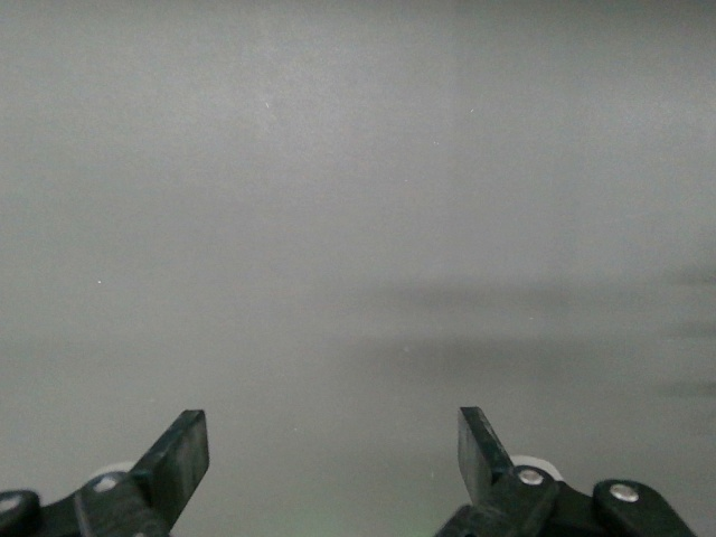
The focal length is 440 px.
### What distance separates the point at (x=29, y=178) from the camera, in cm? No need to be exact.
About 51 cm.

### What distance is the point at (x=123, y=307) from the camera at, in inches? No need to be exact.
That's 21 in.

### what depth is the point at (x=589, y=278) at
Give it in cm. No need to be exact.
About 52 cm.

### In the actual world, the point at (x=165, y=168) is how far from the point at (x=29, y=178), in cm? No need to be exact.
17 cm

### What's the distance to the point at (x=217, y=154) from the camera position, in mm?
499 mm.

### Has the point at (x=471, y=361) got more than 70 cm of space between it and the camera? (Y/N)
N

